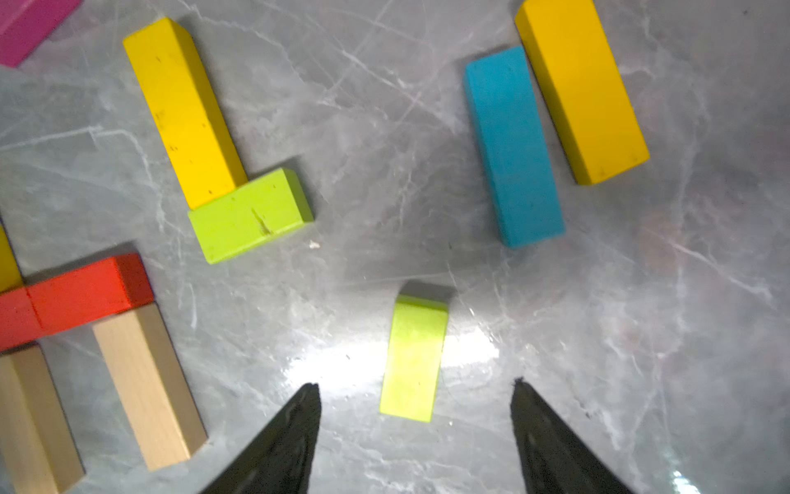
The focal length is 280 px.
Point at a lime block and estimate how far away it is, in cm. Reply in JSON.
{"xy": [412, 359], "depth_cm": 15.1}
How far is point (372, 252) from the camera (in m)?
0.162
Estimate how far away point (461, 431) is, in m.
0.169
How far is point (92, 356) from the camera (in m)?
0.183
